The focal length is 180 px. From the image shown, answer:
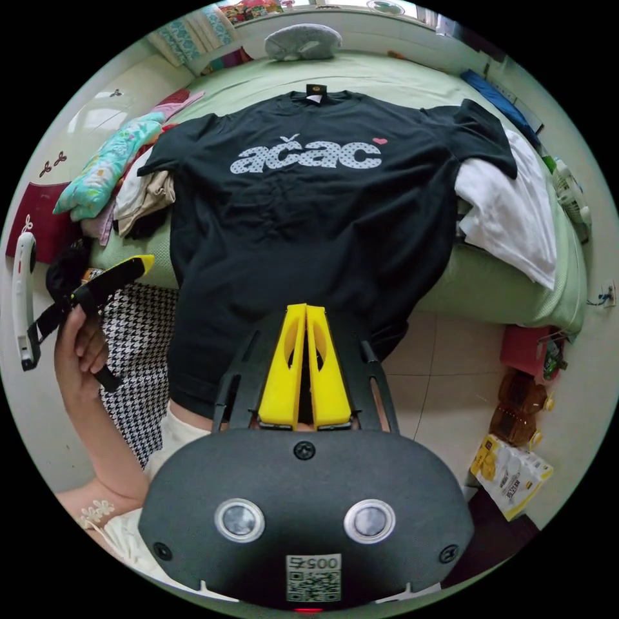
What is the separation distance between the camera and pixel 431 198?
0.747 feet

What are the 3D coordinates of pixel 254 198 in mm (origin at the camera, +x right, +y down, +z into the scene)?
(-112, -227, 306)

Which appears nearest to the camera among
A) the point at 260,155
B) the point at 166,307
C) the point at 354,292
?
the point at 354,292

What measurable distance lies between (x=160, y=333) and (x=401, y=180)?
1.013m

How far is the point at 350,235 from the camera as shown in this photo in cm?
26.3

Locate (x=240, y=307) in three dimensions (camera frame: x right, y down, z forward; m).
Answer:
(-0.104, -0.008, 0.253)

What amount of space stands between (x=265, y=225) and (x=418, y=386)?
0.915 meters

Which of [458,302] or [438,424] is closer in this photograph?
[458,302]

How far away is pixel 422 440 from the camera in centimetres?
70.4

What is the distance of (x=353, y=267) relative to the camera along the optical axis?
26.7 centimetres

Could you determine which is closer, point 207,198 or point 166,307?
point 207,198

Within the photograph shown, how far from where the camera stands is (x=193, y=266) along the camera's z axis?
30.6 centimetres

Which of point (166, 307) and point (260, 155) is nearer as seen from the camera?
point (260, 155)

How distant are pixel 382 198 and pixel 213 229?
0.330 meters

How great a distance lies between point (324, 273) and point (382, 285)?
101 mm

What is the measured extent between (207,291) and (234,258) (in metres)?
0.079

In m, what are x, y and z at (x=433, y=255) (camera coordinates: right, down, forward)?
(0.205, -0.096, 0.249)

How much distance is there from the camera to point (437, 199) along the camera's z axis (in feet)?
0.727

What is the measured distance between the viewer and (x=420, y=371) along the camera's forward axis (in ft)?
2.447

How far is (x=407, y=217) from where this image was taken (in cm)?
24.8

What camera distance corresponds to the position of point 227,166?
31.9 centimetres

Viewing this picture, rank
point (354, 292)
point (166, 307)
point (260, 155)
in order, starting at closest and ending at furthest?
point (354, 292), point (260, 155), point (166, 307)

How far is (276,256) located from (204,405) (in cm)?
27.7
